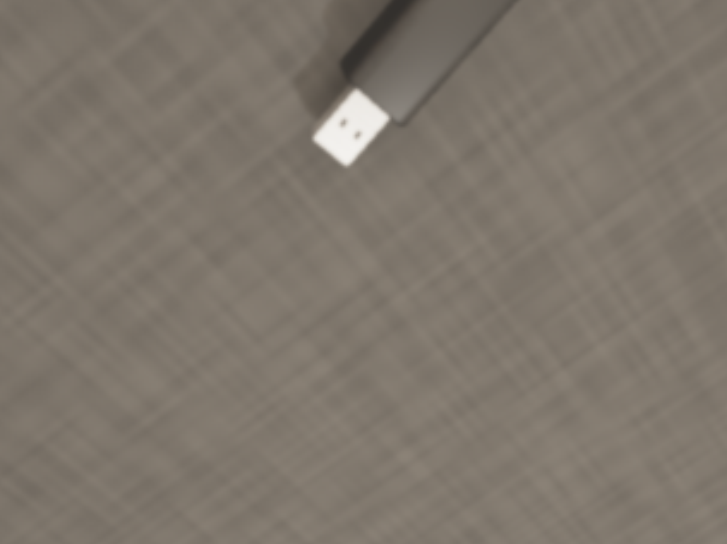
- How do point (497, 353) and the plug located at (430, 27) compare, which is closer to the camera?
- Closer: the plug located at (430, 27)
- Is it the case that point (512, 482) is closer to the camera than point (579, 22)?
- no
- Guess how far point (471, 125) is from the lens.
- Close to 21.6 centimeters.
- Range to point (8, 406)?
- 22.7 centimeters, roughly.
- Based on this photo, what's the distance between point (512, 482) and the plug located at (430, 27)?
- About 11.7 centimeters.
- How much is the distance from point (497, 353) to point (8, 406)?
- Approximately 10.6 centimeters.
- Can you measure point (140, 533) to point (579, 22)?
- Roughly 14.6 centimeters.
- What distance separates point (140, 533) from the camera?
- Close to 24.8 centimeters.
